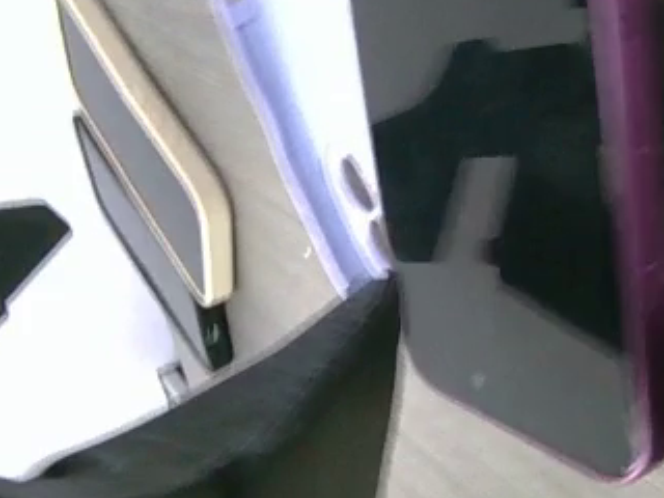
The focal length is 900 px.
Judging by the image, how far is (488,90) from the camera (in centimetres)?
13.5

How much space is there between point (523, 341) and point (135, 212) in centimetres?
34.1

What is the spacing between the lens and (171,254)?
1.414ft

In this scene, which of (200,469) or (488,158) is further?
(488,158)

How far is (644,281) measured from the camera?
0.122m

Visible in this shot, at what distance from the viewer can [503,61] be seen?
0.424ft

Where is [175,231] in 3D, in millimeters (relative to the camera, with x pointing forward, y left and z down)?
(408, 63, -8)

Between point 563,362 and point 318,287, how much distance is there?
16.7 centimetres

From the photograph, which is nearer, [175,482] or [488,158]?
[175,482]

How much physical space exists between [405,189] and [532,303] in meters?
0.033

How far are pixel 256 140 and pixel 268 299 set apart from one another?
8.3 cm

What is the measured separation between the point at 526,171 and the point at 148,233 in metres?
0.346

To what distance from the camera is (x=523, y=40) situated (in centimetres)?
12.4

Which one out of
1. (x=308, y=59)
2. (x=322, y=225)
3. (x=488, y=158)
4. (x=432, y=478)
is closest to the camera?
(x=488, y=158)

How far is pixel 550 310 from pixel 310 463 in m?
0.060

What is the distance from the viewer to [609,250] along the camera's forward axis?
123 mm

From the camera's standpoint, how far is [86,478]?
0.075m

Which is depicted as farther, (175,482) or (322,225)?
(322,225)

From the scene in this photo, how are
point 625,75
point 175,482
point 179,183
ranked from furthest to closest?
point 179,183 → point 625,75 → point 175,482

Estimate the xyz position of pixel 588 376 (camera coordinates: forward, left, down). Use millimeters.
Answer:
(137, -40, 20)

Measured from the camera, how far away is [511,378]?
0.155m

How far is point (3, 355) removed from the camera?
2.136 feet

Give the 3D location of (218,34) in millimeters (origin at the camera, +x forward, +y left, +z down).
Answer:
(293, 34, -67)
